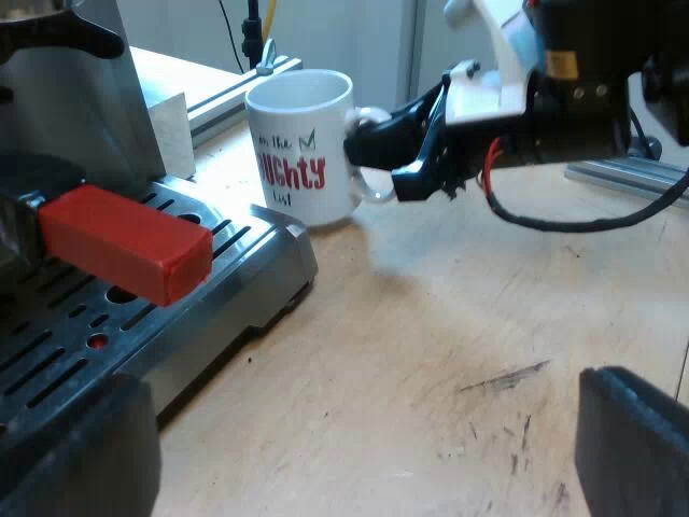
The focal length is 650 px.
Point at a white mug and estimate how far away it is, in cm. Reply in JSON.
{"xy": [301, 145], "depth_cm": 46.1}
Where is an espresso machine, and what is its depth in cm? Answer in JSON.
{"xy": [75, 97], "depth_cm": 38.9}
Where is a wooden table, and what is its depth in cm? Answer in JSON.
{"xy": [452, 355], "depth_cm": 41.8}
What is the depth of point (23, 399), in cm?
30.7
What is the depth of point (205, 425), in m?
0.368
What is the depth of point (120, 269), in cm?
17.6
